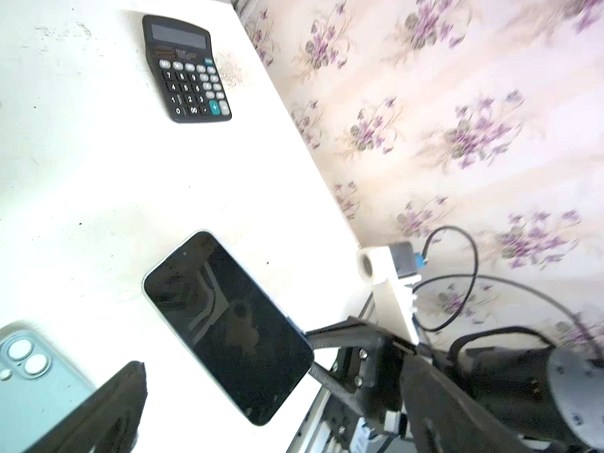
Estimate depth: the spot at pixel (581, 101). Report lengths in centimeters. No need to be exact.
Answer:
47 cm
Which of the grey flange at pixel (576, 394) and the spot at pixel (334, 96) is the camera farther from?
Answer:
the spot at pixel (334, 96)
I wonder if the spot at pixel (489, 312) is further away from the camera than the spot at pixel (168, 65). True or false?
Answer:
true
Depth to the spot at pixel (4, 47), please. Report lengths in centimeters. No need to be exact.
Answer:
26 cm
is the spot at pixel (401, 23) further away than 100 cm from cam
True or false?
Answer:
false
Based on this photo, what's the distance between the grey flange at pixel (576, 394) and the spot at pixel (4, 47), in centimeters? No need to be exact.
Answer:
59 cm
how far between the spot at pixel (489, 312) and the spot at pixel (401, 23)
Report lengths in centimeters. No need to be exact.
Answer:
63 cm
